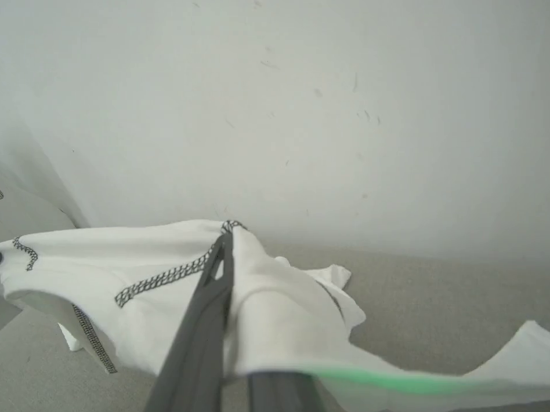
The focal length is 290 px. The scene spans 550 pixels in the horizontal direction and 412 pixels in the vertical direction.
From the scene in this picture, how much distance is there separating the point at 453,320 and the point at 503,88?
32.7cm

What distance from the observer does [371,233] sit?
65.6 centimetres

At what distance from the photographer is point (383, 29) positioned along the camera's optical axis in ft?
1.42

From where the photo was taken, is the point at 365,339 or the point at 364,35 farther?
the point at 364,35

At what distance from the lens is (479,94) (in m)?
0.44

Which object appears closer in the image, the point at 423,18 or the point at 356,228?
the point at 423,18

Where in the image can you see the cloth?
(145,258)

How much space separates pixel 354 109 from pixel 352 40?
108 mm

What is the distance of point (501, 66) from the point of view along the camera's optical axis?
415 millimetres

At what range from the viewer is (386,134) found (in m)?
0.52

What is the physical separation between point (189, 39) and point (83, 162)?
63.3 centimetres

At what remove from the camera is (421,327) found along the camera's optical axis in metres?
0.35

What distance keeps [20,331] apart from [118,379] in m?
0.30

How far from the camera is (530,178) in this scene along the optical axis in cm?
48.8

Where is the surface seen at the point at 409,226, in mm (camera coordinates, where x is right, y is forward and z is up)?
(267, 613, -41)

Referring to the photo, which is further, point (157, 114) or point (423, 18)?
point (157, 114)

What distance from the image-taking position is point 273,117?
57.2 cm

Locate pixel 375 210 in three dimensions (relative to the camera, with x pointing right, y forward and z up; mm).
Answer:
(202, 618, -9)
